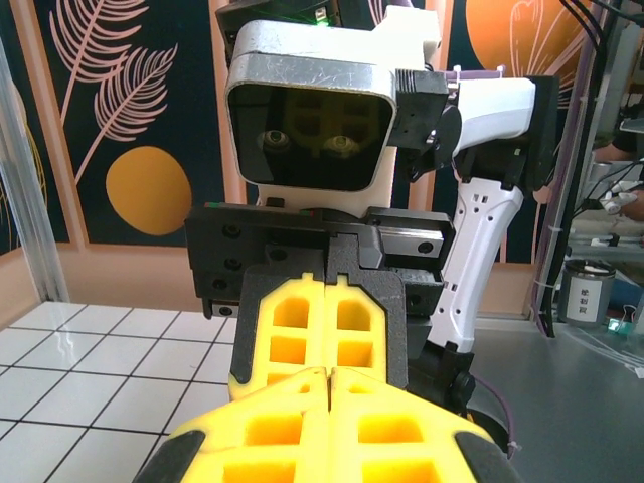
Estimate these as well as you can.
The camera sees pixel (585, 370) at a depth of 632 mm.
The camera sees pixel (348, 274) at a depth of 129 mm.
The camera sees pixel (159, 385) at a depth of 597 mm.
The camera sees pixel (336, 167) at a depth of 126 mm.
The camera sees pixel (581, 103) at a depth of 625 mm.
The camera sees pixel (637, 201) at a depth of 1117 mm.
